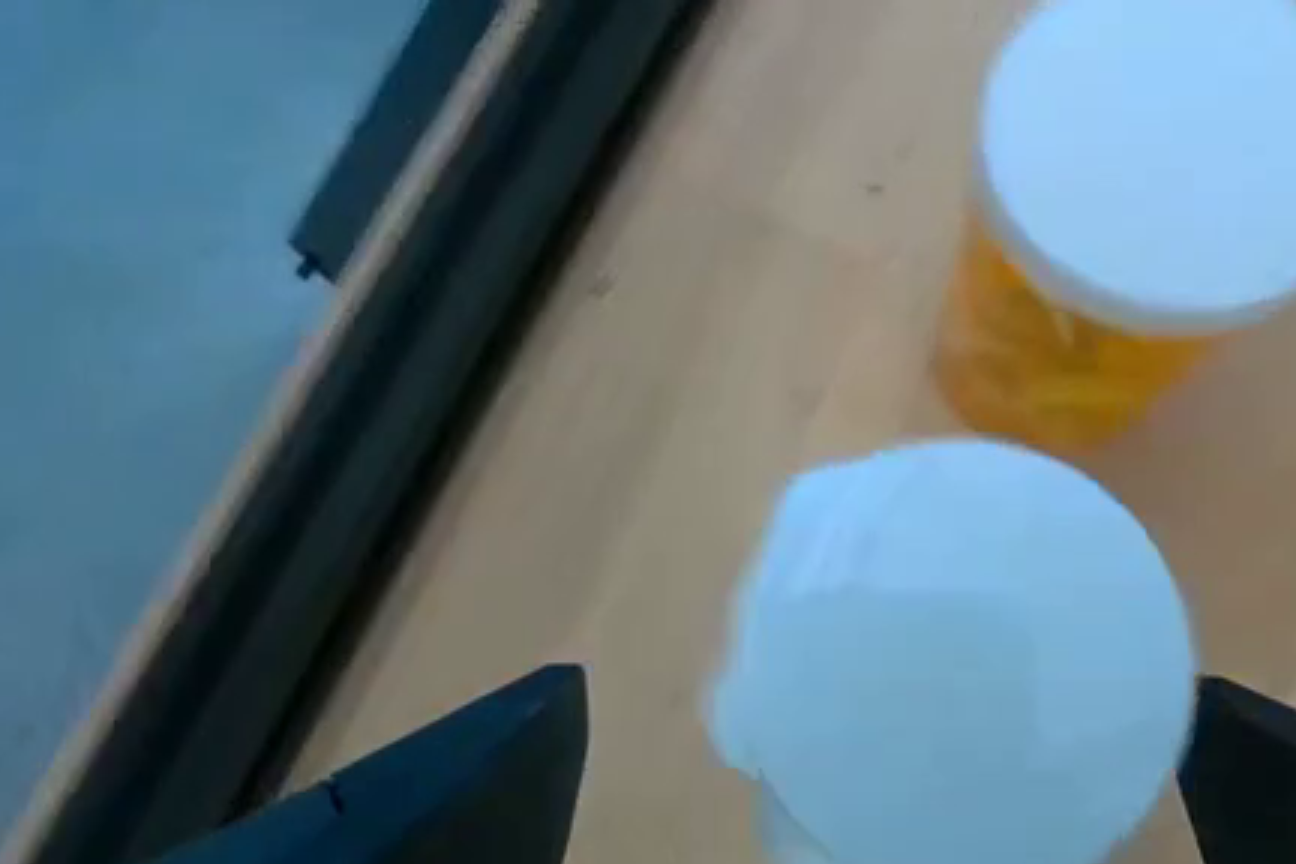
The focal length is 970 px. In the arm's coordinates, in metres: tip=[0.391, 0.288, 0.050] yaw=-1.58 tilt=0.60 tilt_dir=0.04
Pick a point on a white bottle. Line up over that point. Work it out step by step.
White bottle: pixel (952, 676)
Where the gripper would land: (884, 717)
Error right in the image ≈ 0.004 m
Error up in the image ≈ 0.001 m
Image right, in the arm's axes = (cos(yaw), sin(yaw)) = (cos(-1.58), sin(-1.58)) = (-0.009, -1.000)
Image up, in the arm's axes = (-sin(yaw), cos(yaw)) = (1.000, -0.009)
Move = error right × image right + error up × image up = 0.004 × (-0.009, -1.000) + 0.001 × (1.000, -0.009) = (0.001, -0.004) m
New position = tip + move = (0.391, 0.288) + (0.001, -0.004) = (0.392, 0.284) m
Length of the move = √(0.001² + (-0.004)²) = 0.004 m
Lined up before the move (within 0.02 m)? 0.004 < 0.02, so yes
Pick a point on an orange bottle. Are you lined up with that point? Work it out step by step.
Orange bottle: pixel (1147, 211)
Where the gripper would land: (884, 717)
Error right in the image ≈ 0.030 m
Error up in the image ≈ 0.055 m
Image right, in the arm's axes = (cos(yaw), sin(yaw)) = (cos(-1.58), sin(-1.58)) = (-0.009, -1.000)
Image up, in the arm's axes = (-sin(yaw), cos(yaw)) = (1.000, -0.009)
Move = error right × image right + error up × image up = 0.030 × (-0.009, -1.000) + 0.055 × (1.000, -0.009) = (0.055, -0.030) m
New position = tip + move = (0.391, 0.288) + (0.055, -0.030) = (0.446, 0.258) m
Length of the move = √(0.055² + (-0.030)²) = 0.063 m
Lined up (within 0.02 m)? 0.063 ≥ 0.02, so no
